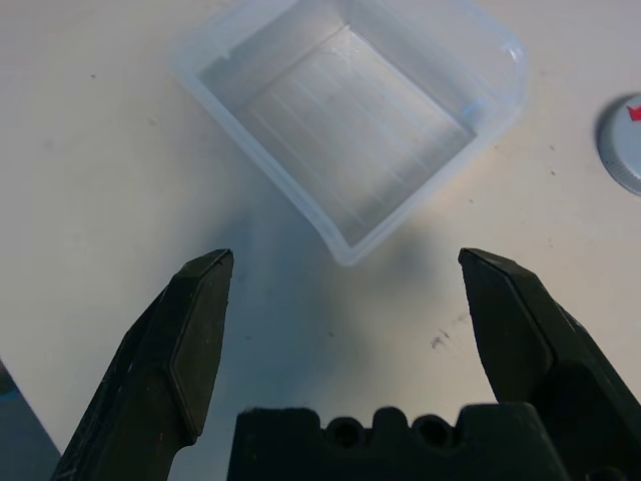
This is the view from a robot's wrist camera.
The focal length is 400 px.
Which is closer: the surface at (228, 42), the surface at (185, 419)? The surface at (185, 419)
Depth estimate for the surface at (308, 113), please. 183 millimetres
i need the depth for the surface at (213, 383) 100 millimetres
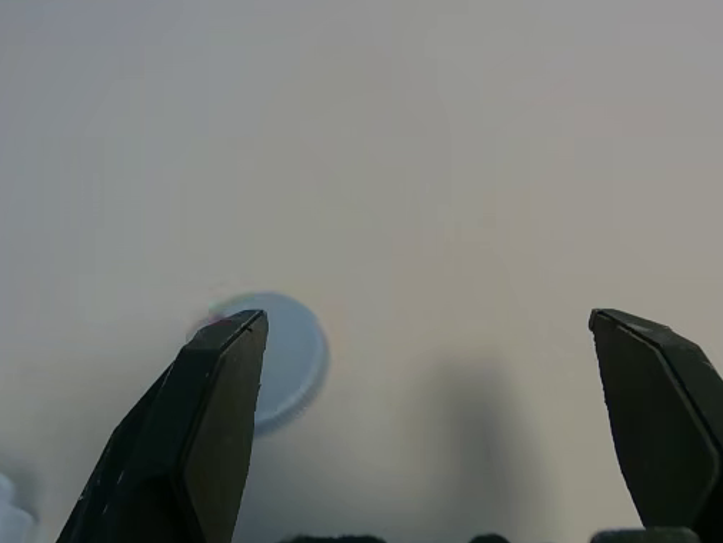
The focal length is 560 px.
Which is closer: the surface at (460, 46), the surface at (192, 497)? The surface at (192, 497)
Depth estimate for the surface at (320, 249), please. 201 millimetres
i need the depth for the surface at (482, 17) 266 millimetres
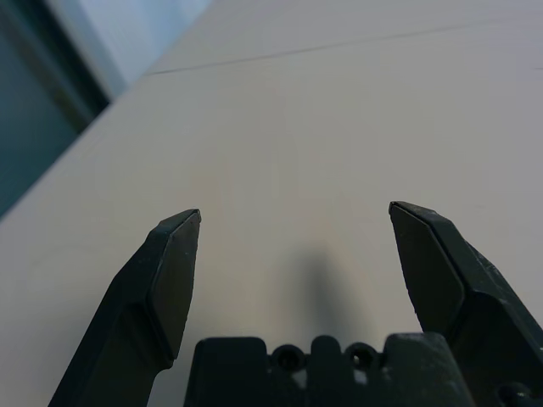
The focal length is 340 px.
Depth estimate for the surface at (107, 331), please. 70 millimetres
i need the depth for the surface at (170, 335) 85 millimetres
